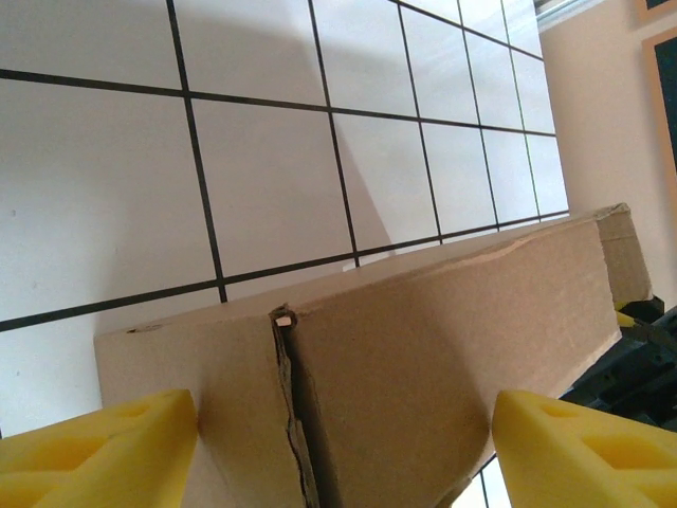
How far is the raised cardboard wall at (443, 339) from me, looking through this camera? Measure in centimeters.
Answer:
I'd say 9.5 centimeters.
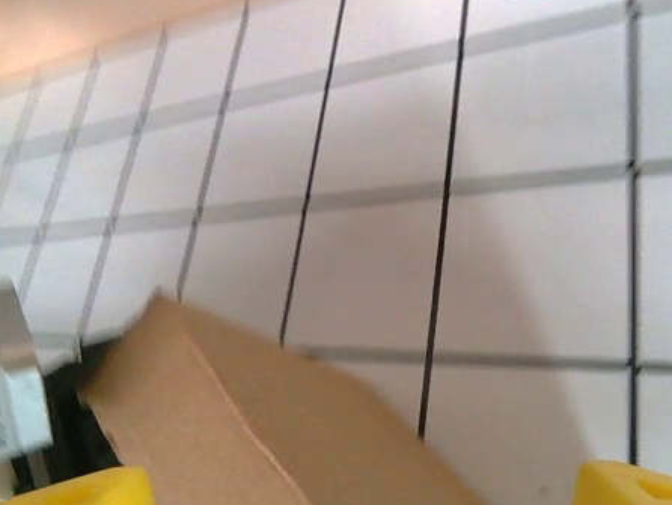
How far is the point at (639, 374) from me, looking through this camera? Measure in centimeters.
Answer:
I'd say 26.2 centimeters.
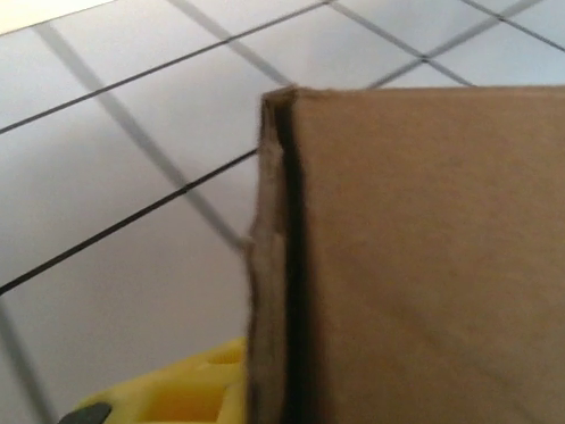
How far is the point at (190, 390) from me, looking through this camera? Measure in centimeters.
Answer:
I'd say 7.2 centimeters.
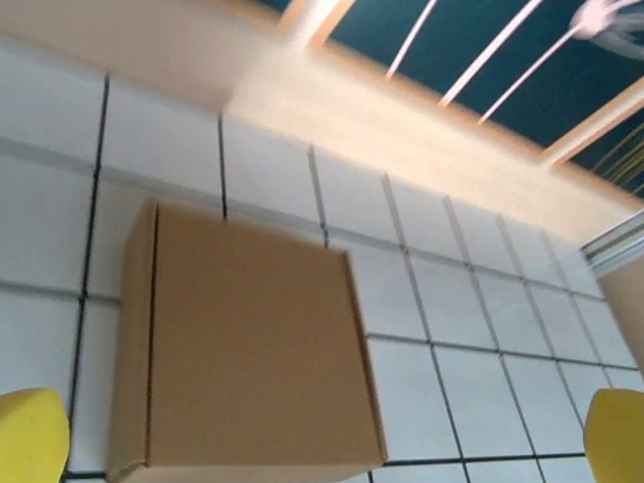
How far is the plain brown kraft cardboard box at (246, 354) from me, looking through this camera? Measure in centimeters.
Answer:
I'd say 30.0 centimeters.
